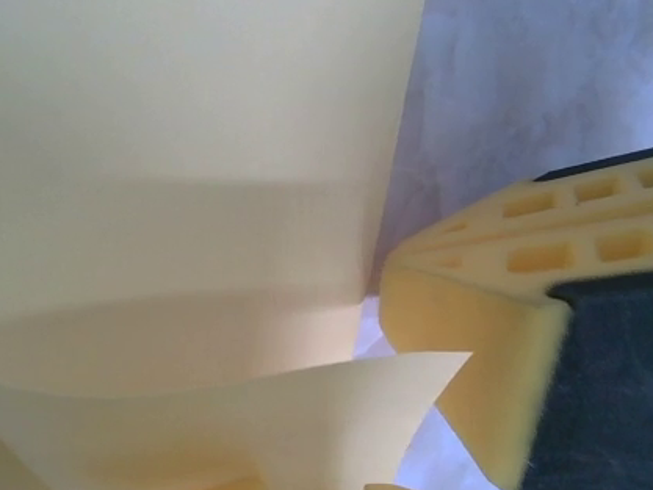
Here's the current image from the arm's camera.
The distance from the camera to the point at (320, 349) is 12 cm.
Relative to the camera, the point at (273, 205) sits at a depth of 10 cm.
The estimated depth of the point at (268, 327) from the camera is 11 cm.
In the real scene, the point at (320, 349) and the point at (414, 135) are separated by 5 cm, point to point.
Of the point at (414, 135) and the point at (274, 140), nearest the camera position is the point at (274, 140).
